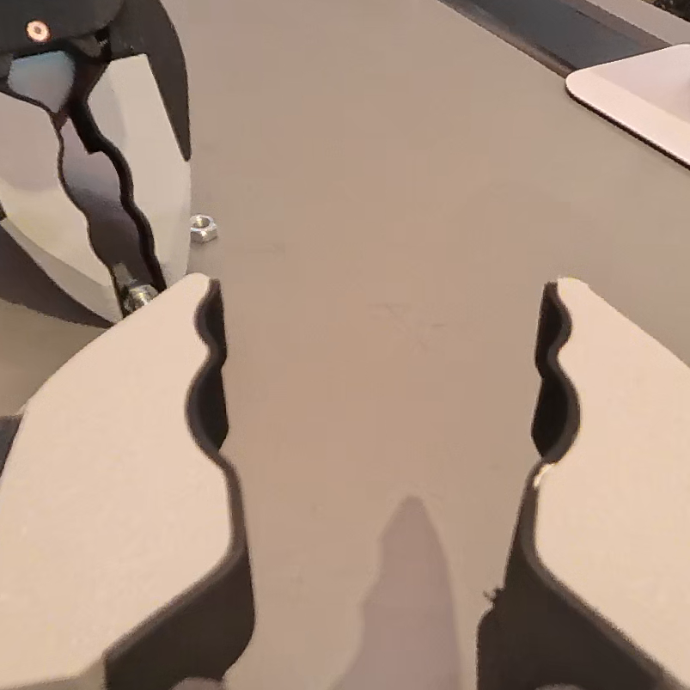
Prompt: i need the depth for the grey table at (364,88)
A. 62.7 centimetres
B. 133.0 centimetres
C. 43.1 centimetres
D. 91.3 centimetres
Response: C

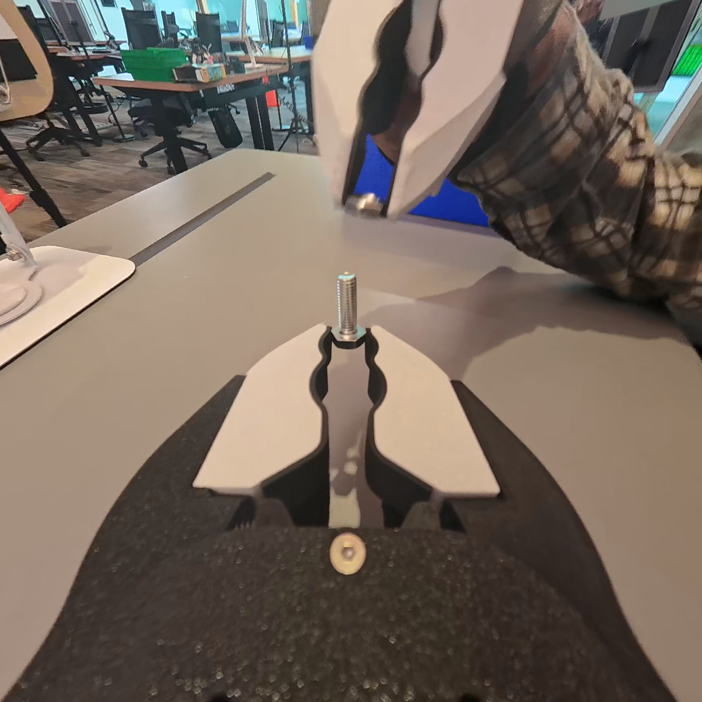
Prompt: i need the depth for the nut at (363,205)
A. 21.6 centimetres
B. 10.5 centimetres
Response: B

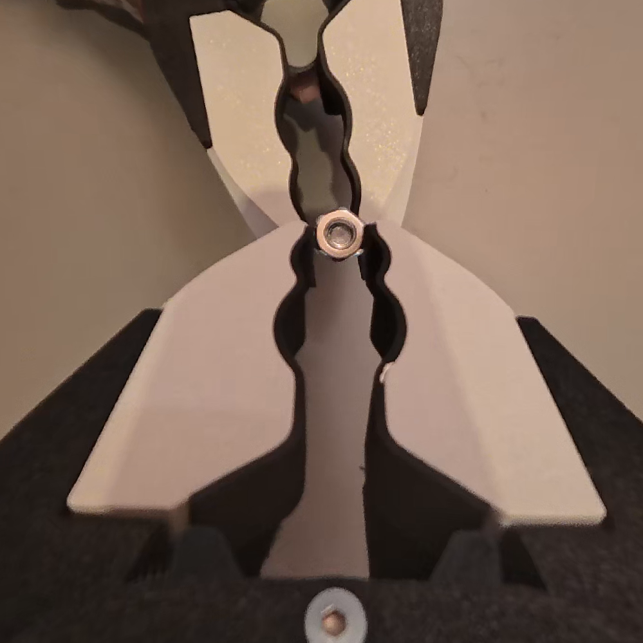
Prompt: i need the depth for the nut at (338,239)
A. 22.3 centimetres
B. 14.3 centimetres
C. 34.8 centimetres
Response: B

